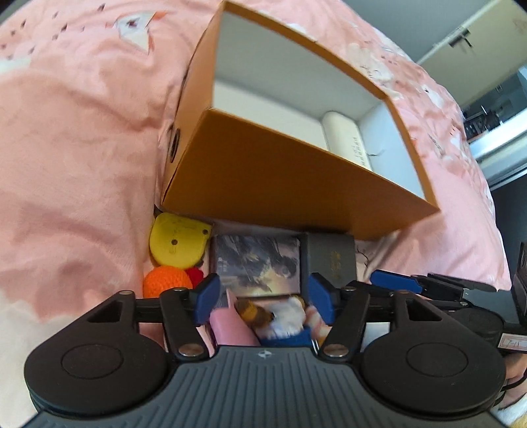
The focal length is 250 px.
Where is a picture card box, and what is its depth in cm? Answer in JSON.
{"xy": [257, 263], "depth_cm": 22.8}
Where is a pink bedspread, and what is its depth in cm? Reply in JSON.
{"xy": [82, 148], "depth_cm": 13.6}
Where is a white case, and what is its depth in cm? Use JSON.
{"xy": [346, 138], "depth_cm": 35.4}
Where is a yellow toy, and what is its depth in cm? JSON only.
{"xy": [176, 244], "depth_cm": 20.4}
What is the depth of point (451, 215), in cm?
29.2
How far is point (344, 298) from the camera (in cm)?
9.9
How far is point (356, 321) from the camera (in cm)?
7.2
